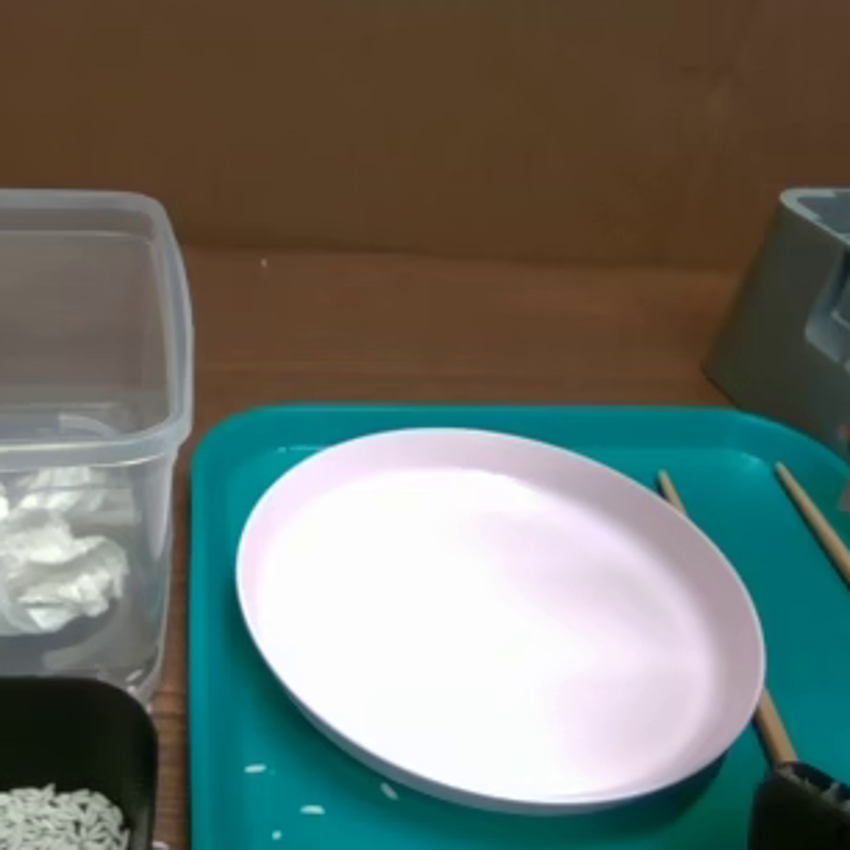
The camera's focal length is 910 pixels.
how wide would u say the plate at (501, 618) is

around 18.1 cm

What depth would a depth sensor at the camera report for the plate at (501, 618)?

around 33.3 cm

